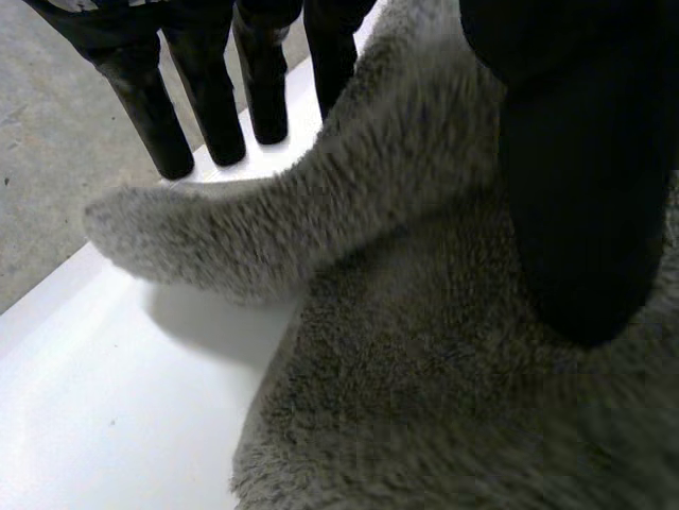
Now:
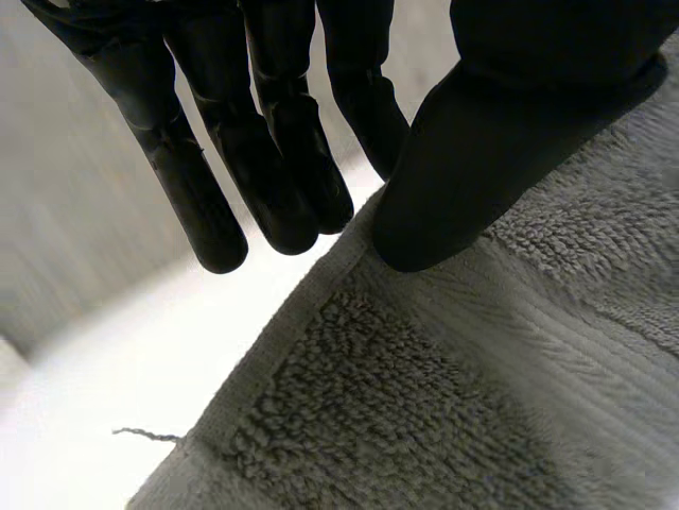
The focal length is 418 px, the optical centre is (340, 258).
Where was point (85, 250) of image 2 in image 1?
out of view
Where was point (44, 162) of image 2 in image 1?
out of view
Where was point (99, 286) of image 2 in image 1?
out of view
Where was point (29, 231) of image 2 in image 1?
out of view
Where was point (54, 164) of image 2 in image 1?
out of view
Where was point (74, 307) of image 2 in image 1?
out of view
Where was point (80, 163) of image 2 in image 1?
out of view
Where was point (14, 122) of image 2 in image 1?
out of view
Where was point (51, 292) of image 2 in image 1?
out of view
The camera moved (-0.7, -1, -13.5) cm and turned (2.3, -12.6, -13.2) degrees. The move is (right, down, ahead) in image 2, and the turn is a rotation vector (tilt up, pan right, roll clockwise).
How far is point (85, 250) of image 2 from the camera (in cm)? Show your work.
Match in image 1: out of view, so can't triangulate
Depth ≈ 61.4 cm
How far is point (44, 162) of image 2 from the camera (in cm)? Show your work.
Match in image 1: out of view, so can't triangulate
Depth ≈ 56.7 cm
